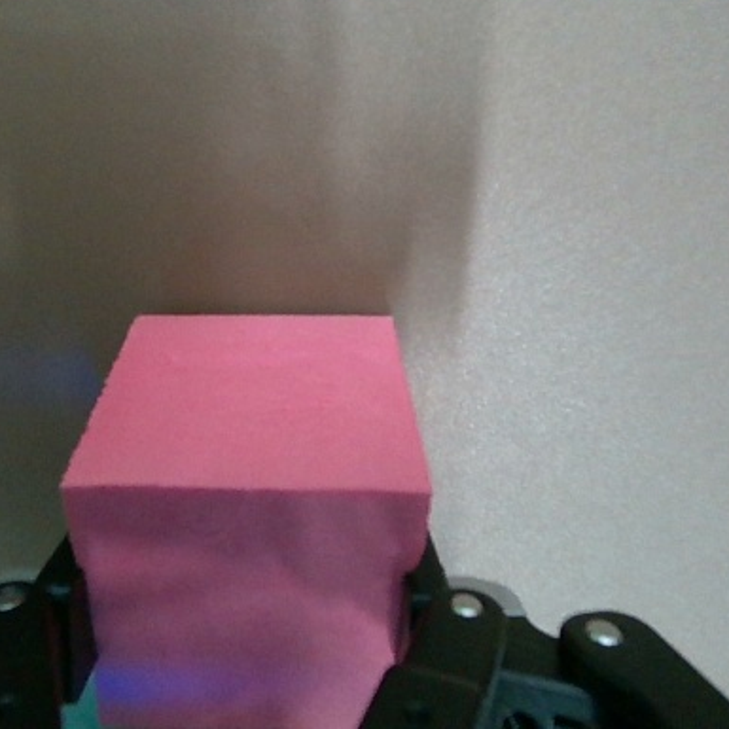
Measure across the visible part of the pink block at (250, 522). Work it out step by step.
Real size: about 5.7 cm
Opposite edges: (69, 522), (426, 522)
Apparent size = 426 - 69 = 357 px
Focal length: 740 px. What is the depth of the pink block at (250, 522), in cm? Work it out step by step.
Distance from the camera = focal length * real size / apparent size = 740 * 5.7 / 357 = 11.8 cm
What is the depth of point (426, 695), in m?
0.087
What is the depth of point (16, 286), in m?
0.173
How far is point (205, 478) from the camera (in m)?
0.115
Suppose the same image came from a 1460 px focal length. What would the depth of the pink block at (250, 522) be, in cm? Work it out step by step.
Distance from the camera = focal length * real size / apparent size = 1460 * 5.7 / 357 = 23.3 cm
